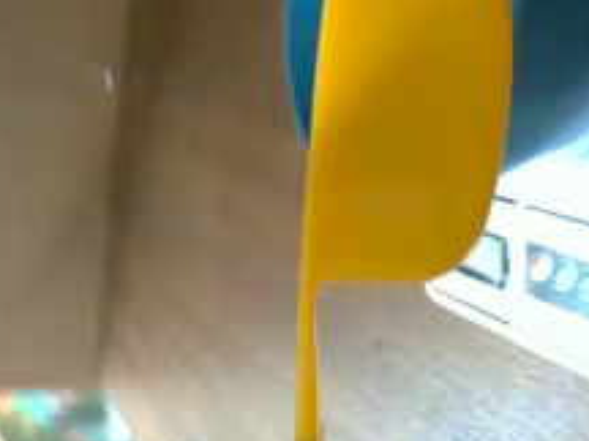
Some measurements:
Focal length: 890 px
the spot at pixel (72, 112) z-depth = 42.4 inches
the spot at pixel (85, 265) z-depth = 44.1 inches
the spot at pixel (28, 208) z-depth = 42.5 inches
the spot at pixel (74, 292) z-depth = 44.2 inches
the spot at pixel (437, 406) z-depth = 18.3 inches
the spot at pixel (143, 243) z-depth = 38.8 inches
